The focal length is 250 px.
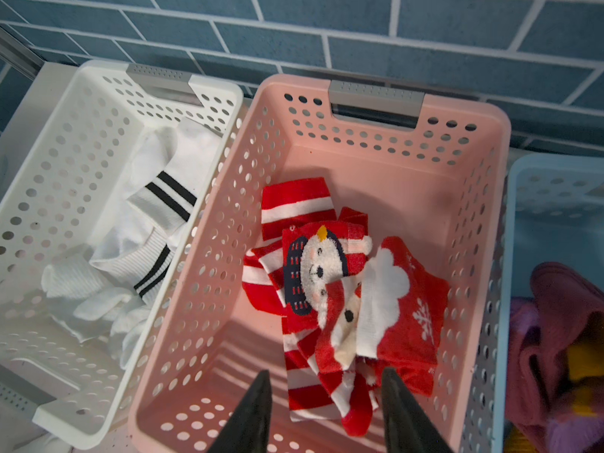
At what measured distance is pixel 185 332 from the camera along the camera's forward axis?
0.215 m

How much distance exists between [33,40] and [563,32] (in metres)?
0.673

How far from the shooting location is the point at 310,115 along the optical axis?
25.9 cm

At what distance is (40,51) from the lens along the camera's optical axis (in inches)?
18.22

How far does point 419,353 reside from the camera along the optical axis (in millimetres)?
149

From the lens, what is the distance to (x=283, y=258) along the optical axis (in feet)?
0.714

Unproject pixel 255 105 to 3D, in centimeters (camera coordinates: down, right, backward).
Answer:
(-10.1, -4.1, -23.7)

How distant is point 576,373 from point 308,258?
178mm

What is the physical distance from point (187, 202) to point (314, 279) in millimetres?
190

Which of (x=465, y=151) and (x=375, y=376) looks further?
(x=465, y=151)

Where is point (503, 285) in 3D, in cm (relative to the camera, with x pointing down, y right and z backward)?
(3.6, 13.2, -15.6)

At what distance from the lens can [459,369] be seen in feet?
0.502

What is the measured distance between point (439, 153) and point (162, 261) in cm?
31.9

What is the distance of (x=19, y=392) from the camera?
0.212 m

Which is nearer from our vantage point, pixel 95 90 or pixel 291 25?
pixel 291 25

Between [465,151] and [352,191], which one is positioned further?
[352,191]

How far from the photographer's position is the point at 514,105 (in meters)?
0.236

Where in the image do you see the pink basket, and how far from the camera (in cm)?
(405,184), 27.4 cm
